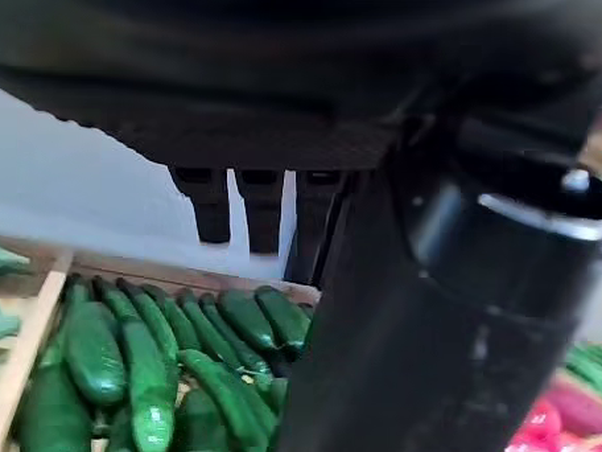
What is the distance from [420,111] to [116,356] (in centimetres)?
34.5

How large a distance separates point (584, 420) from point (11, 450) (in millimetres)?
646

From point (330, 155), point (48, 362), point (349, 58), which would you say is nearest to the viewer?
point (349, 58)

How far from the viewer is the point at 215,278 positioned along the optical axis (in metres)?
0.64

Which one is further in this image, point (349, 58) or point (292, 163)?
point (292, 163)

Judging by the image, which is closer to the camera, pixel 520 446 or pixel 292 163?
pixel 292 163

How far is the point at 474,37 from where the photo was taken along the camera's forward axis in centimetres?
4.7

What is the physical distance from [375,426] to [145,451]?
0.25 metres

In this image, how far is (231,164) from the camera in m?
0.09

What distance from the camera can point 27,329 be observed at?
34.8 cm

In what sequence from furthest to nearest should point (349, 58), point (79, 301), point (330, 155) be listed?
point (79, 301) → point (330, 155) → point (349, 58)

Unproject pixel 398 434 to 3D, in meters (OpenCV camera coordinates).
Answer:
(0.015, 0.033, 0.061)

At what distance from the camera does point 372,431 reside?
6.2 centimetres

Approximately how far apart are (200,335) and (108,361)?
6.50 inches

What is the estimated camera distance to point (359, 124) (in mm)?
59

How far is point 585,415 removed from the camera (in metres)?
0.53

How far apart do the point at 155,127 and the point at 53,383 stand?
1.090ft

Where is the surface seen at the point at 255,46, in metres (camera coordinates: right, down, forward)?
(-0.005, -0.020, 0.047)

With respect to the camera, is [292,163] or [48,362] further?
[48,362]

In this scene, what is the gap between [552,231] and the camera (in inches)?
1.96

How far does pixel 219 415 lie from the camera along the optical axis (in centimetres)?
34.2

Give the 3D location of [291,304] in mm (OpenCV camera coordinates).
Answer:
(-13, 112, 557)

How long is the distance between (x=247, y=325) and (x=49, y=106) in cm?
44.9
